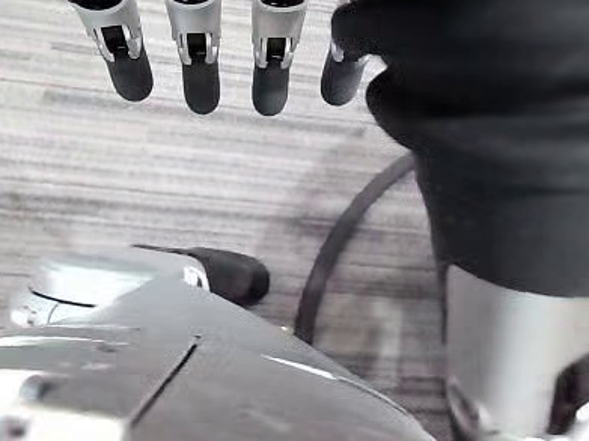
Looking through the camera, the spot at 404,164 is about 645 millimeters away.
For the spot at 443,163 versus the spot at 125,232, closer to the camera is the spot at 443,163.
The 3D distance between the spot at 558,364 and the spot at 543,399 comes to 6 millimeters.
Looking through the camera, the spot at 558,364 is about 68 millimeters away.
